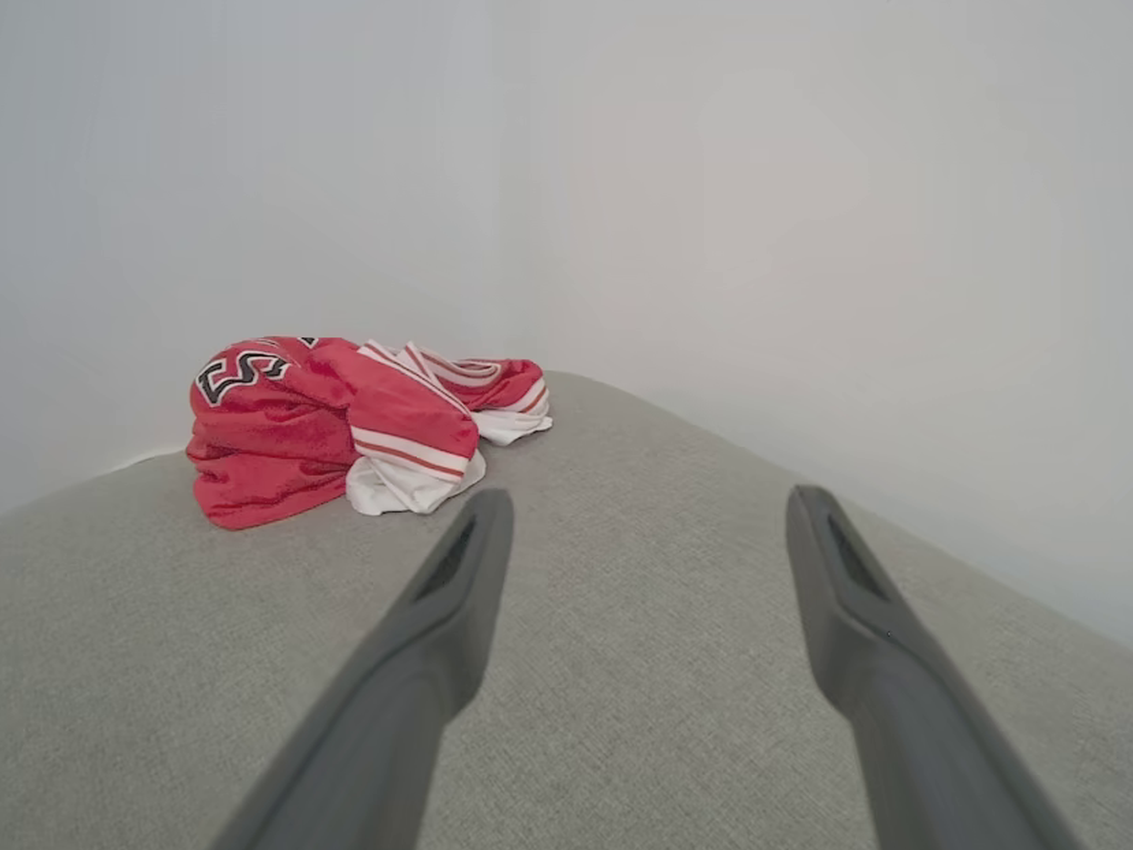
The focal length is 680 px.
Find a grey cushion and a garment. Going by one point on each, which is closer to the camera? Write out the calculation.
Grey cushion: pixel (134, 636), depth ≈ 33.6 cm
Garment: pixel (335, 417), depth ≈ 43.4 cm
Comparison: 33.6 < 43.4
Answer: grey cushion
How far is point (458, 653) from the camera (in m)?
0.08
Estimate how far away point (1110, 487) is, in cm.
47.9
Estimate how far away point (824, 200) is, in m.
0.57
